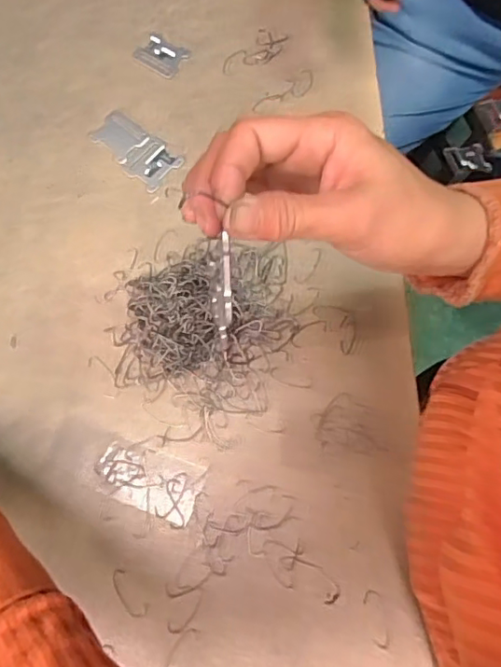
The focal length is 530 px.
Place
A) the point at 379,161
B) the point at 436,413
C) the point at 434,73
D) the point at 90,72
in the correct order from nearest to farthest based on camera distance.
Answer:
the point at 379,161
the point at 436,413
the point at 90,72
the point at 434,73

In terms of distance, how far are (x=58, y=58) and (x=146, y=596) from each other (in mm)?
519

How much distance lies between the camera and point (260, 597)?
0.440 m

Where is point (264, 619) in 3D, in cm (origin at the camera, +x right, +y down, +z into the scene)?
(0.7, 21.0, 43.7)

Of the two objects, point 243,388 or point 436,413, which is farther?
point 243,388

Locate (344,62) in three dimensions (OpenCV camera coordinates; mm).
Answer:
(104, -299, 566)

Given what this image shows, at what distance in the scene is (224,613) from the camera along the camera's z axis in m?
0.434

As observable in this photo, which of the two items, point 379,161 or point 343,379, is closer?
point 379,161

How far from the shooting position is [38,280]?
1.548 feet

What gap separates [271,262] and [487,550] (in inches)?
11.31

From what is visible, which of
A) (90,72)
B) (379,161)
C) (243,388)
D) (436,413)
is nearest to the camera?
(379,161)

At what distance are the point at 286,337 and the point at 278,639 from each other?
0.746 feet

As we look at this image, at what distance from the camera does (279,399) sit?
1.559 feet

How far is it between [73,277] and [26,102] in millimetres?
204

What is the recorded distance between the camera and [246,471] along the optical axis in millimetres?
459

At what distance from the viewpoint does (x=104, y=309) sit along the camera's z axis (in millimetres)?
471

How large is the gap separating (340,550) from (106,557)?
7.20 inches

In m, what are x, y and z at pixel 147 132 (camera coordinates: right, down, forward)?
(-0.105, -0.205, 0.513)

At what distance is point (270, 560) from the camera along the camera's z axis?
0.447 metres

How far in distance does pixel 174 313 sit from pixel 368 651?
28.9 centimetres

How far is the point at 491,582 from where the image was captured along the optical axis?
28.4 cm

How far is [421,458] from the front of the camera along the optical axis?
0.424 meters

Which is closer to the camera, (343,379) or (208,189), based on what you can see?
(208,189)
